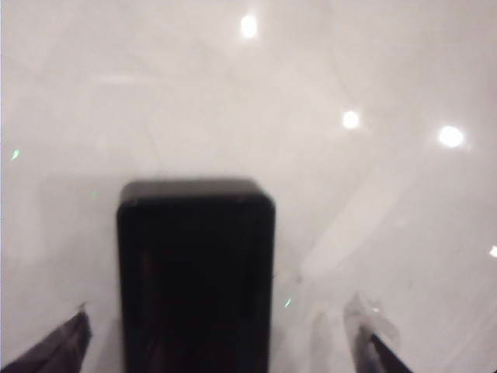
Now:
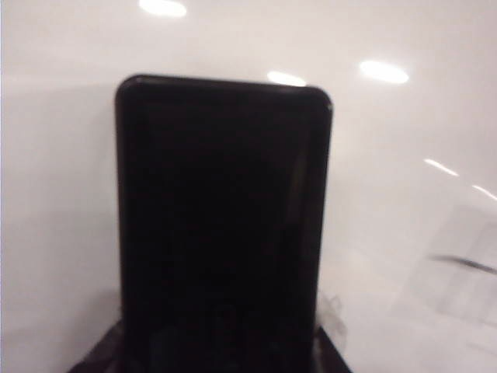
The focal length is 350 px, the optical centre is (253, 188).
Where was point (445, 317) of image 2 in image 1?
out of view
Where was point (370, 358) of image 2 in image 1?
out of view
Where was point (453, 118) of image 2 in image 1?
out of view
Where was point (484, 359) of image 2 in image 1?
out of view
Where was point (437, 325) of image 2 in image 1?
out of view
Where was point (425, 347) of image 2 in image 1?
out of view
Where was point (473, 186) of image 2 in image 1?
out of view
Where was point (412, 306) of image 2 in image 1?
out of view
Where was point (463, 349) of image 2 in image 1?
out of view
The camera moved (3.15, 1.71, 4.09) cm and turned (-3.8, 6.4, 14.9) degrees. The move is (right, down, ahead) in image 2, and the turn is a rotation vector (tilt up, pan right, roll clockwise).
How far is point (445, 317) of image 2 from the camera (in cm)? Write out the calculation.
Match in image 1: out of view, so can't triangulate
Depth by eye ≈ 19.4 cm
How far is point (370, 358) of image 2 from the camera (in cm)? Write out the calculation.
Match in image 1: out of view, so can't triangulate
Depth by eye ≈ 17.5 cm
